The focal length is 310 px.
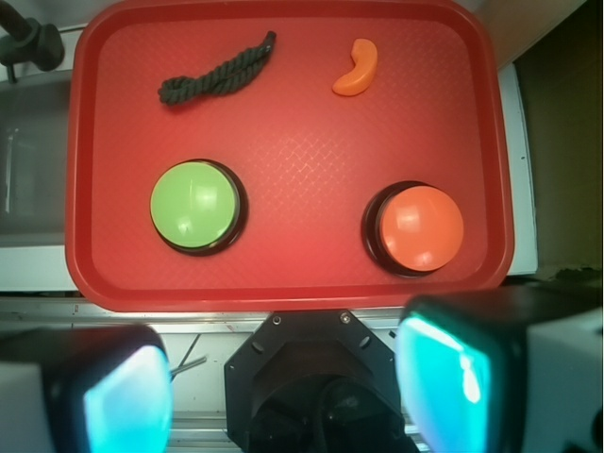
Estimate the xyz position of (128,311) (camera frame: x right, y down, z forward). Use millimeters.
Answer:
(-138, 71, 267)

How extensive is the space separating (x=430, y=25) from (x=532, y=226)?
8.91 inches

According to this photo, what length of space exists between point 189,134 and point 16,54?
0.194 metres

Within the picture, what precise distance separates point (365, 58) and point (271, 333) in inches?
10.20

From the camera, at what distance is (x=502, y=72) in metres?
0.308

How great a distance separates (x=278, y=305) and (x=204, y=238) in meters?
0.084

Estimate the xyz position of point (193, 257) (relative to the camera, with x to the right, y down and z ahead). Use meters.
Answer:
(-0.082, 0.023, 0.275)

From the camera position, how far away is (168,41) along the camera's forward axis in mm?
285

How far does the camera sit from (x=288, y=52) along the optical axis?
0.286 m

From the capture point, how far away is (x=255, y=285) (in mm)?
275

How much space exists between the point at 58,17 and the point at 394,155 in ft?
1.215

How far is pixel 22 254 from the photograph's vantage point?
0.961 feet

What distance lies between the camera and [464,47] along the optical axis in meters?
0.292

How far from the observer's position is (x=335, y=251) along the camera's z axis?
0.912ft

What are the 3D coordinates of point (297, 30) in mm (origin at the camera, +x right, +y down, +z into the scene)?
(10, -190, 287)

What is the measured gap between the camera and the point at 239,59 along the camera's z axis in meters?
0.266

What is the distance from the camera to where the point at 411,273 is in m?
0.262

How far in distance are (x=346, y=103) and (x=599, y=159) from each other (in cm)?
22.3
